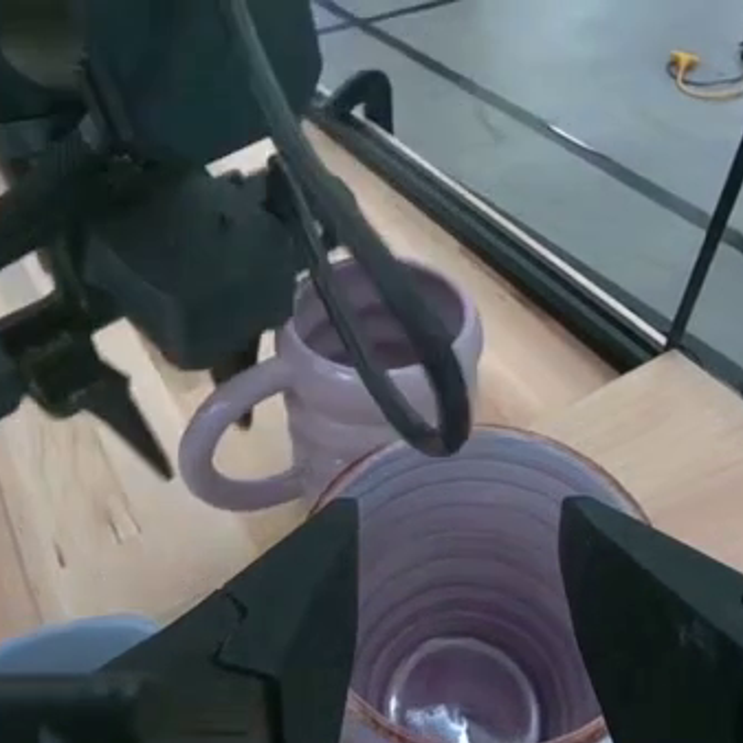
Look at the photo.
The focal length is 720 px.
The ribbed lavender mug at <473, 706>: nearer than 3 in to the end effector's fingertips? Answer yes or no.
no
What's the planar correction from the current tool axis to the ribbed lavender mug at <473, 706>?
right by 1.6 cm / down by 12.0 cm
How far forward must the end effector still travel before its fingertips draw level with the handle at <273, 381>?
13.3 cm
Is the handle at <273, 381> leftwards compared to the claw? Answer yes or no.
yes
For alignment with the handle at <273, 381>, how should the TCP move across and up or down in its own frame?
left by 5.1 cm / down by 2.3 cm
